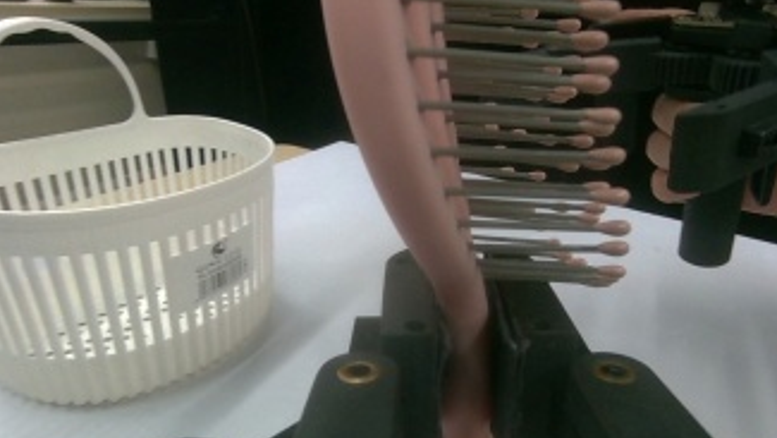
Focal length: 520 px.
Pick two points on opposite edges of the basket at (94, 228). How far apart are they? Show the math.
True size ≈ 16.0 cm
Edge pixels: (0, 381), (153, 118)
Size in the image = sqrt((153 - 0)^2 + (381 - 118)^2) = 304 px
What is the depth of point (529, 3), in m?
0.078
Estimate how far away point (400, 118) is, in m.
0.070
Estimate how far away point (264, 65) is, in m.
1.344
